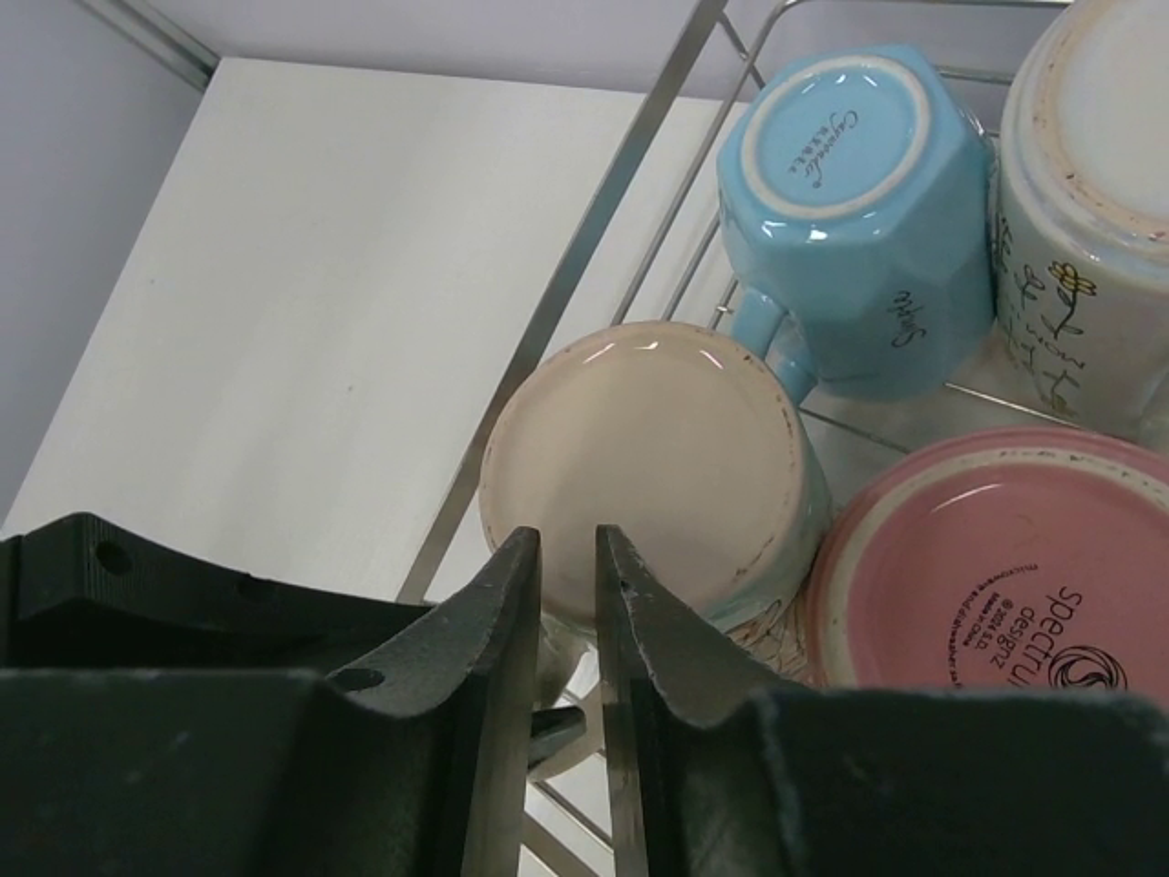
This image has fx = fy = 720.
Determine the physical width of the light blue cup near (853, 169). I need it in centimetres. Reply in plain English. My estimate is 6.8 cm.
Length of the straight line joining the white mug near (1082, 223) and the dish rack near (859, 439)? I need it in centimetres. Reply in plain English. 15.0 cm
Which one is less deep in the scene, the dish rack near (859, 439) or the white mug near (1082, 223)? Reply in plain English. Should be the white mug.
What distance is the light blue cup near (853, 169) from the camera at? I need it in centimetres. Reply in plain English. Depth: 18.0 cm.
